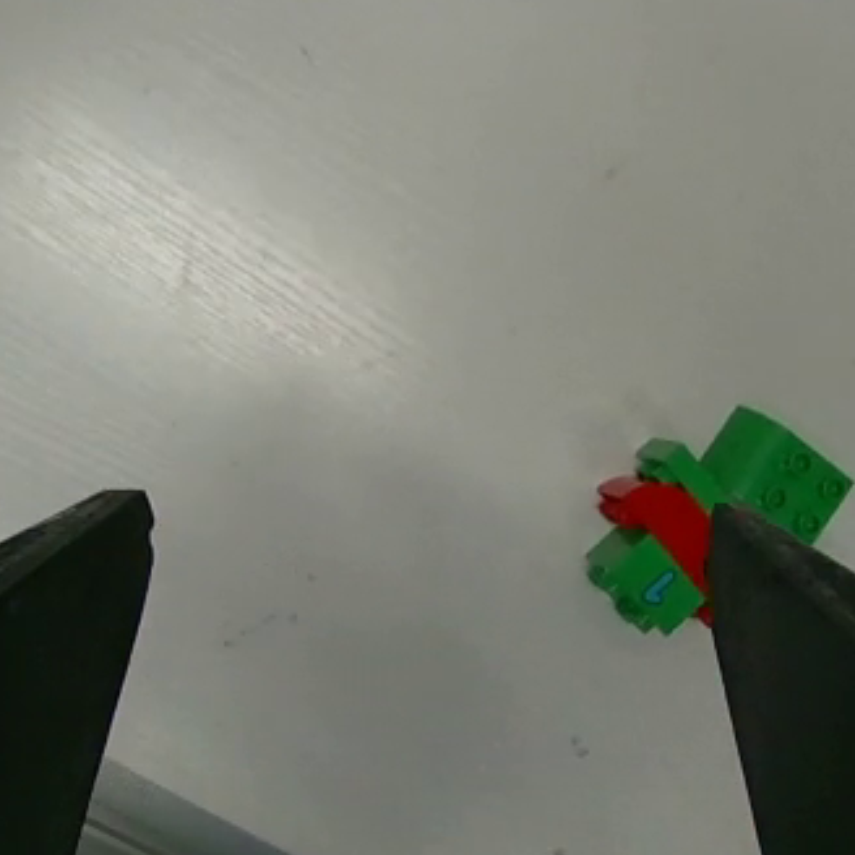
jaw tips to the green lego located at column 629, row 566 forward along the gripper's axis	4 in
